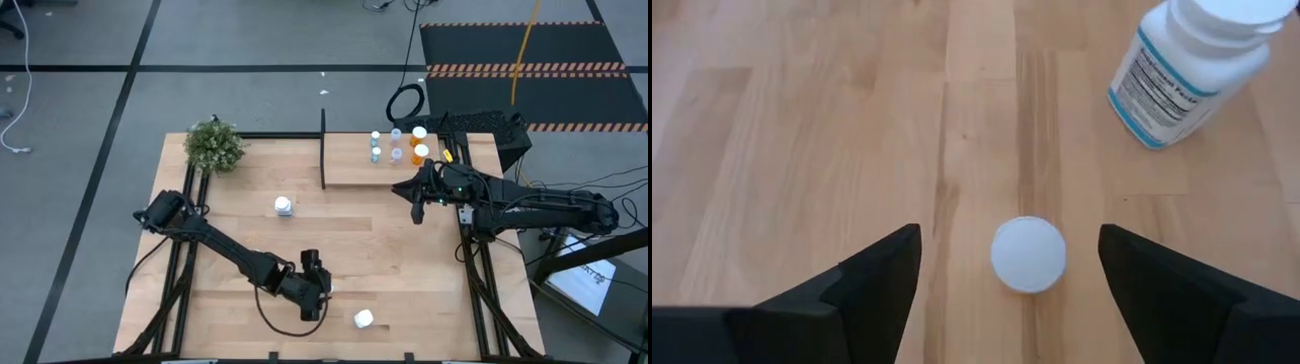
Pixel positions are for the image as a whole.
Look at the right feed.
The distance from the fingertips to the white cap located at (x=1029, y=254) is 0.8 centimetres.
